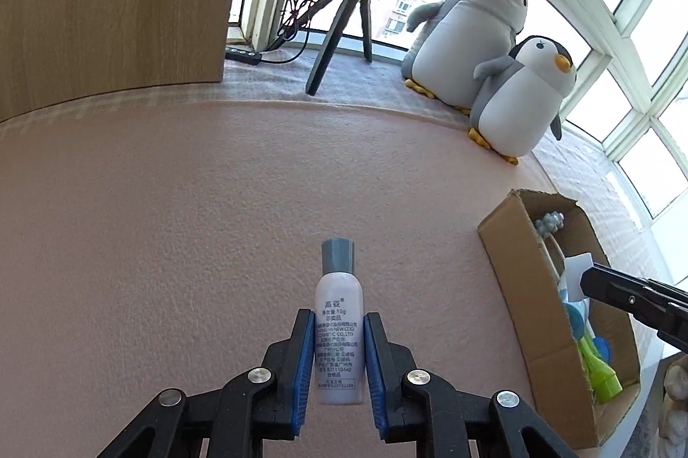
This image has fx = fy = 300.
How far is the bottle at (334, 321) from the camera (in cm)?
11.9
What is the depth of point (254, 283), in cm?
19.4
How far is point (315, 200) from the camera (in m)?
0.248
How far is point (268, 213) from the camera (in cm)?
22.8
